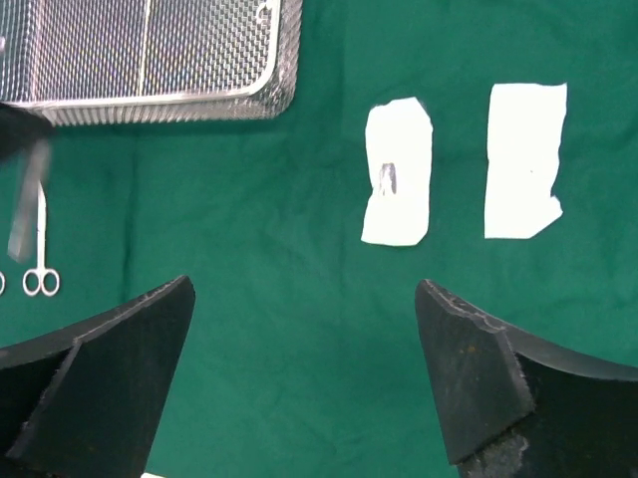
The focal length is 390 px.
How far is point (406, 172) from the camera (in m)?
0.313
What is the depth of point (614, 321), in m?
0.269
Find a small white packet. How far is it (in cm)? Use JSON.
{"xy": [400, 124], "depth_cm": 31.6}
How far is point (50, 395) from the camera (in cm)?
7.1
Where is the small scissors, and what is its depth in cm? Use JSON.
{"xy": [41, 271], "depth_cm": 43.0}
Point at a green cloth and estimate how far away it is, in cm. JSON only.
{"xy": [302, 377], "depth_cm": 33.6}
